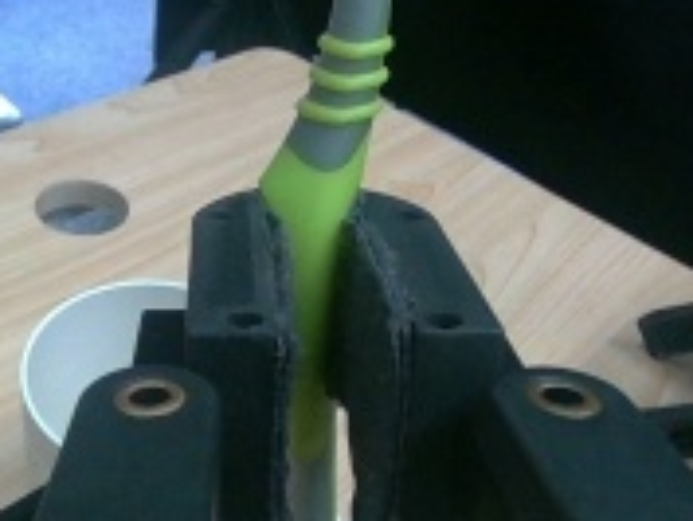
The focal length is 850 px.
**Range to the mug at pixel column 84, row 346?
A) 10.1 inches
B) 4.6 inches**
A)

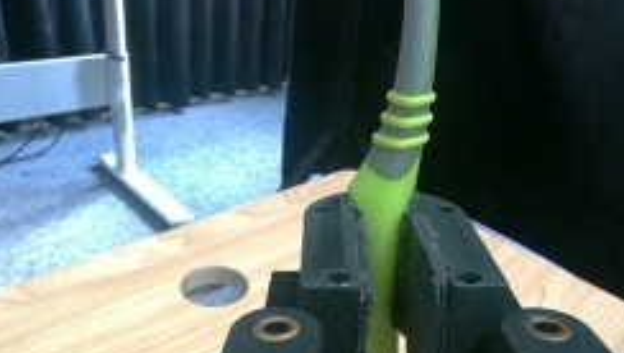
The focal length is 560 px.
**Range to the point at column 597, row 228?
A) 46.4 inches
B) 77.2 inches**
A)

